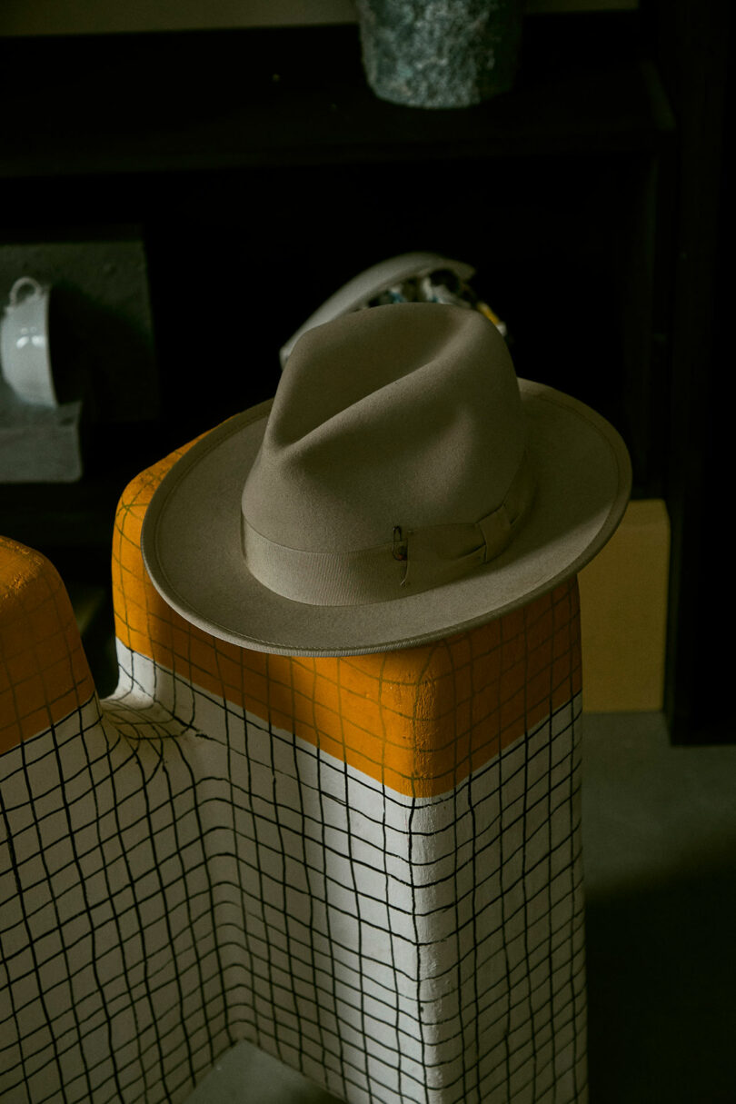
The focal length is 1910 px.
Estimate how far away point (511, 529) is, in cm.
128.8
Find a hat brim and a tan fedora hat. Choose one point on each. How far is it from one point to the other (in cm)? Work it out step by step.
Hat brim: at (402, 621), depth ≈ 124.1 cm
Tan fedora hat: at (384, 492), depth ≈ 124.4 cm
Gap across the image ≈ 8.5 cm
Depth gap = 124.4 − 124.1 = 0.3 cm
Straight-line distance = √(gap across the image² + depth gap²) = √(8.5² + 0.3²) = 8.5 cm
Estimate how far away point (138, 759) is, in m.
1.35
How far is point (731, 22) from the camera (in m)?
1.63
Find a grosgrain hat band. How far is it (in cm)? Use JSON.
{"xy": [387, 559], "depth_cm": 124.4}
